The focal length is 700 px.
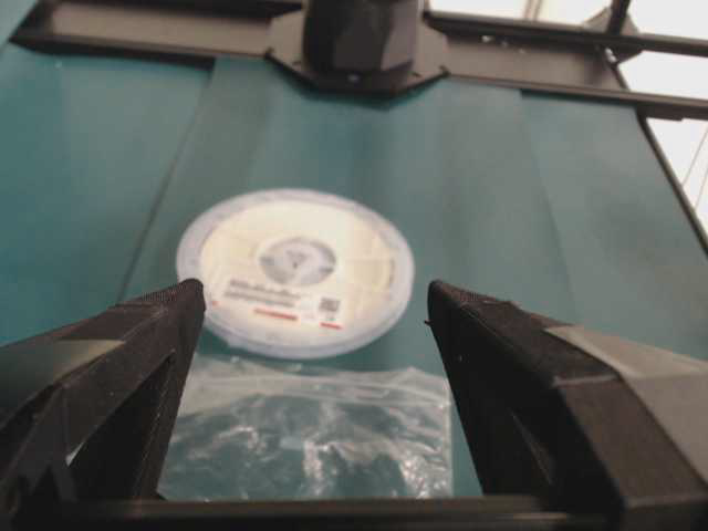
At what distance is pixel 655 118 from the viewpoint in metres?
0.745

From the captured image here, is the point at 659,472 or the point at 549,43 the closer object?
the point at 659,472

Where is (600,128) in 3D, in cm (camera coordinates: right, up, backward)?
(26.4, 13.4, -71.5)

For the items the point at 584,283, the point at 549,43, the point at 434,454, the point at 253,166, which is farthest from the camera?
the point at 549,43

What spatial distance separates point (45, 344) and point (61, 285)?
427 millimetres

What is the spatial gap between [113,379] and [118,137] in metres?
0.577

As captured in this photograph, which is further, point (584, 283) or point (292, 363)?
point (584, 283)

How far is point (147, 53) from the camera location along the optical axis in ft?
2.448

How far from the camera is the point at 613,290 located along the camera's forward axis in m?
0.539

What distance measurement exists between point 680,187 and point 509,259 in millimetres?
216

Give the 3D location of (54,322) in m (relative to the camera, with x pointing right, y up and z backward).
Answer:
(-0.192, -0.041, -0.472)

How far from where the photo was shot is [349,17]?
69.4cm

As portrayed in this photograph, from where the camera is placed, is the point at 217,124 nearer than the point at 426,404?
No

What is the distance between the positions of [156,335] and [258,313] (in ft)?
1.194

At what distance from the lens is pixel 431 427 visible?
1.414 ft

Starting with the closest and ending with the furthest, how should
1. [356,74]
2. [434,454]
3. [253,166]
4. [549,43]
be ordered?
1. [434,454]
2. [253,166]
3. [356,74]
4. [549,43]

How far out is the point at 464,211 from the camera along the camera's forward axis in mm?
592

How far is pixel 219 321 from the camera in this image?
475mm

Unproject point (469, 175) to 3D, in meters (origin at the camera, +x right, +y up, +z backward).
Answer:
(0.116, 0.077, -0.633)

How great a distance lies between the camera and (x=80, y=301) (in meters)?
0.488

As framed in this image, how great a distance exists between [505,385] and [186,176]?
52.4 cm

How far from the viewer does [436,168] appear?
63.6 centimetres
